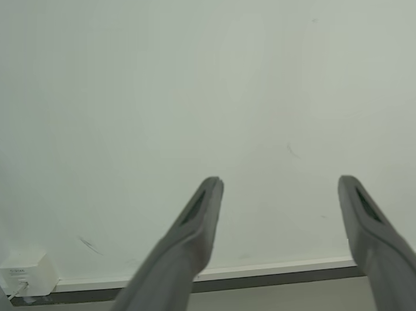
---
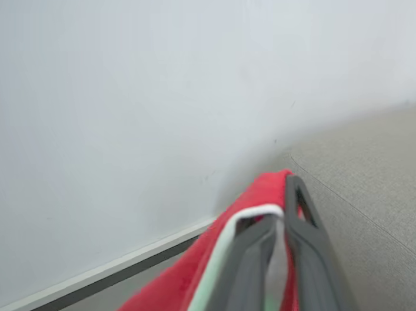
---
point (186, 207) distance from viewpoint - 665 mm
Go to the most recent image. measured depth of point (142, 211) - 598 mm
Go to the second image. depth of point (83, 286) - 603 mm
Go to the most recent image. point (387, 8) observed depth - 688 mm
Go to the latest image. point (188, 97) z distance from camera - 521 mm
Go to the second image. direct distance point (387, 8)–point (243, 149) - 553 mm
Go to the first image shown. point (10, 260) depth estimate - 740 mm
